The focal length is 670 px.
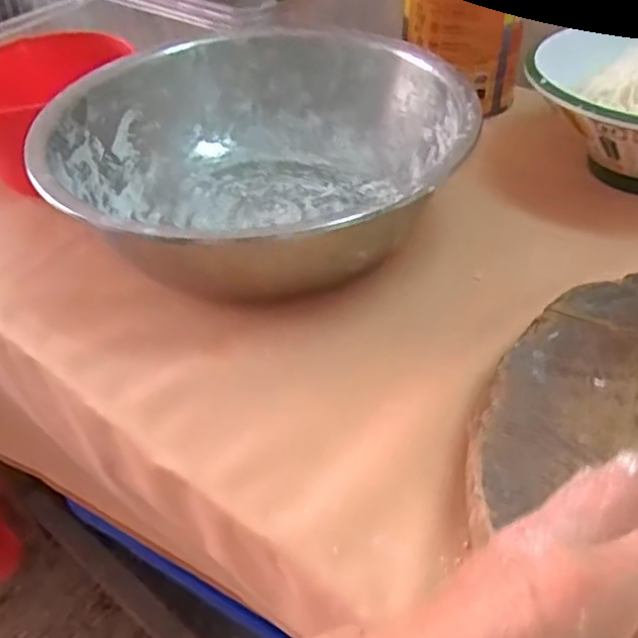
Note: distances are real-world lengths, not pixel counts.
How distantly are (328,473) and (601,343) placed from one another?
0.182 m

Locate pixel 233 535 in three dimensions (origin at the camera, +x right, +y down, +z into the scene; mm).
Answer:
(-49, 126, 389)

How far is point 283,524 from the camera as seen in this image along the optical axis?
0.379 metres

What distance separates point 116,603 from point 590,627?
1.068 m

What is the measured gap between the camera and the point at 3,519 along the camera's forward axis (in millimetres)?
1144

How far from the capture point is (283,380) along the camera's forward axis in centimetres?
46.6

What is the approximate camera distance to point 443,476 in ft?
1.265

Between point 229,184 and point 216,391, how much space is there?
26.1cm

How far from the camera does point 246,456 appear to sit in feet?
1.363

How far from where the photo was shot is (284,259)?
462mm

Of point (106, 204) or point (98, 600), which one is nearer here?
point (106, 204)

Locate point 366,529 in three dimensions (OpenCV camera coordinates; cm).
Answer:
(2.6, 11.6, 36.9)

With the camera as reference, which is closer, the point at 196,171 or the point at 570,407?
the point at 570,407

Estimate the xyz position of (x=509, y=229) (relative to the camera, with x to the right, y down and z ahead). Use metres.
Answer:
(0.154, -0.072, 0.542)

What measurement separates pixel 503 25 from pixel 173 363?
1.518 ft

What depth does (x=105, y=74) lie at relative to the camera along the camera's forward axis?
0.591 meters

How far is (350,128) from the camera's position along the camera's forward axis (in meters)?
0.666

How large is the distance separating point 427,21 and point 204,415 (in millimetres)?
464

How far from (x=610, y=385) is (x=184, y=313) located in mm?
307

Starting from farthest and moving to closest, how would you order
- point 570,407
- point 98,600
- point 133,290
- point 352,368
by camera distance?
1. point 98,600
2. point 133,290
3. point 352,368
4. point 570,407

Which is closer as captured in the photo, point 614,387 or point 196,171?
point 614,387

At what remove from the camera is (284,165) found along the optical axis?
26.21 inches

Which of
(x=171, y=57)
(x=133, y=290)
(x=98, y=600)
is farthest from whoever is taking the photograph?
(x=98, y=600)
